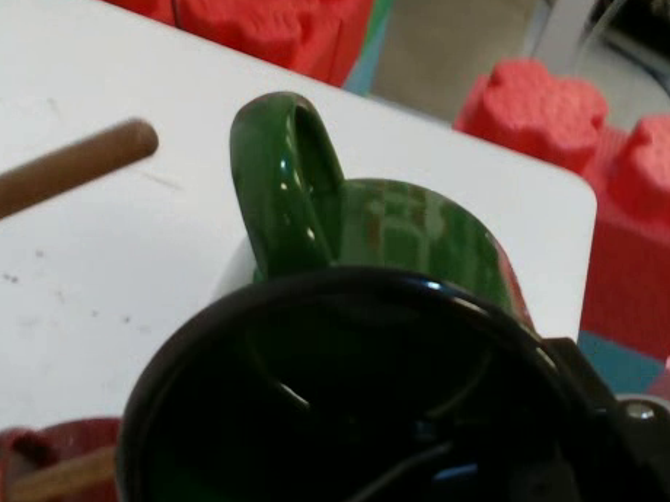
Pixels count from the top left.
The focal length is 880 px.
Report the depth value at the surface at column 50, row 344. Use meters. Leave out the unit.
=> 0.506
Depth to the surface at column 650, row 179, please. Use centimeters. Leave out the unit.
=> 78.4
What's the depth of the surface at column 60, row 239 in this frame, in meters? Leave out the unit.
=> 0.557
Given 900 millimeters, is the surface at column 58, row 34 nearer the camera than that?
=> yes
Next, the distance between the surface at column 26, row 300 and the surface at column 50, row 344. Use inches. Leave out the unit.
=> 1.4
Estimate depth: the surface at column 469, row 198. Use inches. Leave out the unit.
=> 25.6
